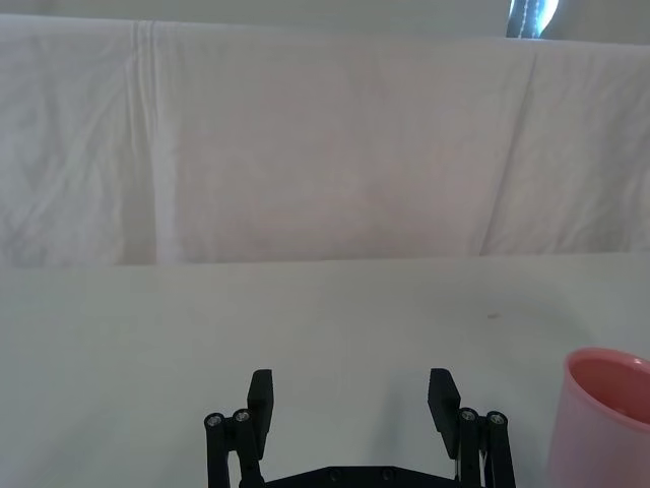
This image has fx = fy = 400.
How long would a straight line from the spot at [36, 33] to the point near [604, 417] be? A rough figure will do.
The actual distance between the spot at [36, 33] and the point near [604, 417] is close to 639 mm.

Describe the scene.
A black two-fingered gripper is open over a plain, pale surface. A pink cup is partly visible at the lower right. A whitish cloth hangs across the background, with a small shiny, bluish object showing above it at the top right.

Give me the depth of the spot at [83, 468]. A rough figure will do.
The picture puts the spot at [83, 468] at a depth of 288 mm.

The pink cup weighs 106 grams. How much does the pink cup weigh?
The pink cup weighs 106 grams.

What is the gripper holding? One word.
Nothing

